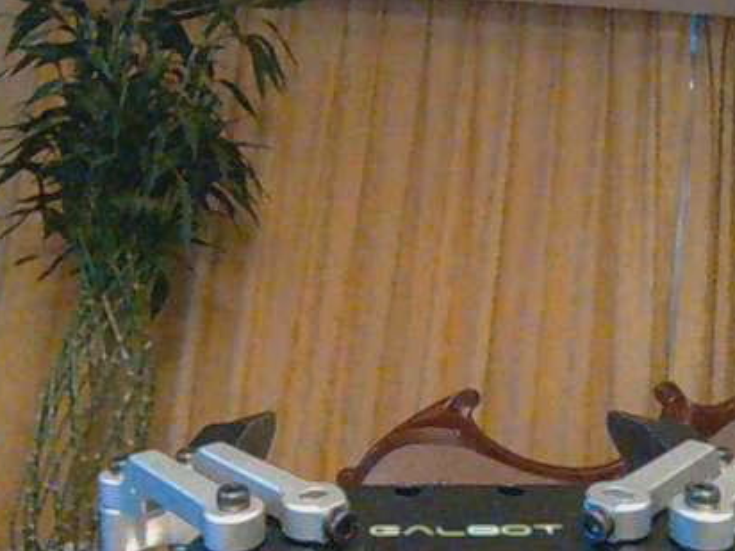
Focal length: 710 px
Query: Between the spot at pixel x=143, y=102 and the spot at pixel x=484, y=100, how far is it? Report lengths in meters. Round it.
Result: roughly 1.3 m
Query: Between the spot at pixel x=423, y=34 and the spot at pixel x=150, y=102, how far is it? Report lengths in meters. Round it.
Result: roughly 1.2 m
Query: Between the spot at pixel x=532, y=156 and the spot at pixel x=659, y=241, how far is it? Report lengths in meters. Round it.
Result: roughly 0.5 m
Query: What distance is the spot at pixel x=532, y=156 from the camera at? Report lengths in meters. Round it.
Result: roughly 2.5 m
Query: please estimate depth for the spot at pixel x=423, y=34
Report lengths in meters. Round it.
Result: roughly 2.7 m
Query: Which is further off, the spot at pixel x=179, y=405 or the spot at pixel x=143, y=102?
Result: the spot at pixel x=179, y=405
